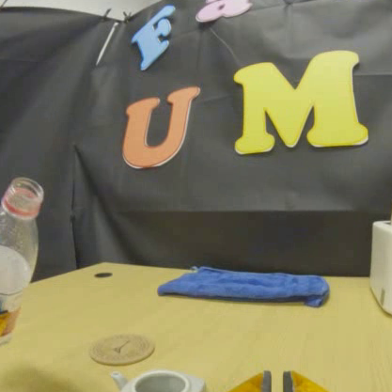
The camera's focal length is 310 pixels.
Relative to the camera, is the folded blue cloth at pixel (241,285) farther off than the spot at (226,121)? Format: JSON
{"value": false}

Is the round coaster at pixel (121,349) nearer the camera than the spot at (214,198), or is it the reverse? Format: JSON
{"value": "round coaster at pixel (121,349)"}

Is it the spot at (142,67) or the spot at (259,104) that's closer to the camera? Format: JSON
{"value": "spot at (259,104)"}

